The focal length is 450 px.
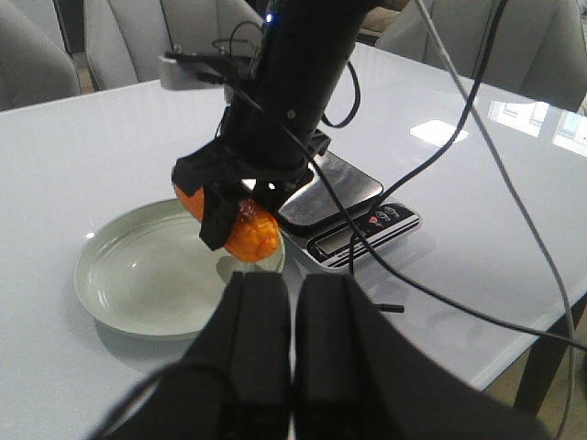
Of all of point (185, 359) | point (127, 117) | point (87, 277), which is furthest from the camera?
point (127, 117)

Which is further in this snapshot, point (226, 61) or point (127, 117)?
point (127, 117)

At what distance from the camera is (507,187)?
60.4 centimetres

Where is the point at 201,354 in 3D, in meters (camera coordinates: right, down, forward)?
(-0.016, 0.027, 0.079)

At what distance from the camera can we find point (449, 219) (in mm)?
542

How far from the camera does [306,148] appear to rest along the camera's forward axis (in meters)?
0.347

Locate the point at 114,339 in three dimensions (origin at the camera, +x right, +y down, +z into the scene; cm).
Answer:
(-15.3, 11.9, 38.6)

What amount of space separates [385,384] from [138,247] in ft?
1.445

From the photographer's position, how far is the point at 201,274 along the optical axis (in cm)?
44.3

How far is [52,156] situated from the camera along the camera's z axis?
655 millimetres

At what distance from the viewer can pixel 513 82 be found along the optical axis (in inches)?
42.62

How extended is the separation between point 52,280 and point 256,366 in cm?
43.5

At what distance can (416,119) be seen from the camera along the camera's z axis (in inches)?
30.70

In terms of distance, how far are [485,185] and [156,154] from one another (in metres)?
0.466

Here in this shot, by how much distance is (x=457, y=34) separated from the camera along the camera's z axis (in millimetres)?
1100

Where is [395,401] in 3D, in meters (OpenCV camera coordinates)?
(0.014, 0.028, 0.064)

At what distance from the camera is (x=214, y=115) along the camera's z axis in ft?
2.569

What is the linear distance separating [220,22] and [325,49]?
1.026 meters

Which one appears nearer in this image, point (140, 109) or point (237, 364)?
point (237, 364)

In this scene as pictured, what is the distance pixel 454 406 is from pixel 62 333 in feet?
1.331

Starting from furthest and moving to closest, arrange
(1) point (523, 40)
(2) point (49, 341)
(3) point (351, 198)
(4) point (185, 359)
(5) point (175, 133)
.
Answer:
1. (1) point (523, 40)
2. (5) point (175, 133)
3. (3) point (351, 198)
4. (2) point (49, 341)
5. (4) point (185, 359)

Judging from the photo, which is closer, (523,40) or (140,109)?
(140,109)

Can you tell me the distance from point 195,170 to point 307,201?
0.210 metres
